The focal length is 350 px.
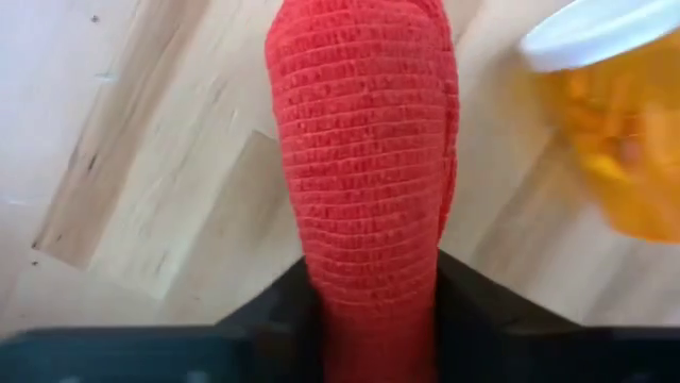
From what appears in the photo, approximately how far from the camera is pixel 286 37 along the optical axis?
0.064m

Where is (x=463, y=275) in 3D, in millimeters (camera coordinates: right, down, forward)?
(28, 18, 79)

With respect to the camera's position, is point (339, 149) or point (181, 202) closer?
point (339, 149)

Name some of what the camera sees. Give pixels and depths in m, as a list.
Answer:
- red tube (366, 182): 0.066 m

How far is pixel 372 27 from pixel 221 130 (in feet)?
0.195

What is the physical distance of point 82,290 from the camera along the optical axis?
0.110 m

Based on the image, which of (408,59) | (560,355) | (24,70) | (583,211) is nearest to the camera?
(560,355)

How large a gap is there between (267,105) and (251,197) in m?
0.029

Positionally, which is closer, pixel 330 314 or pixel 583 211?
pixel 330 314

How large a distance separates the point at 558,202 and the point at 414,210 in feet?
0.271

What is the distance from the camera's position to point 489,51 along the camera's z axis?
10.5 centimetres

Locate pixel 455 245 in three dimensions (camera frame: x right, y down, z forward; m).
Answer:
(0.040, 0.018, 0.123)

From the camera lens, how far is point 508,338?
0.054 m

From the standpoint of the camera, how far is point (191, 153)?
10.3 cm

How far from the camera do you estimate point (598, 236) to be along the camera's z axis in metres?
0.130

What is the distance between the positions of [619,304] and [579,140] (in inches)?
3.17

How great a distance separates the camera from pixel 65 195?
10.1 cm

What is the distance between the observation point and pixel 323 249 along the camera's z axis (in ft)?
0.232
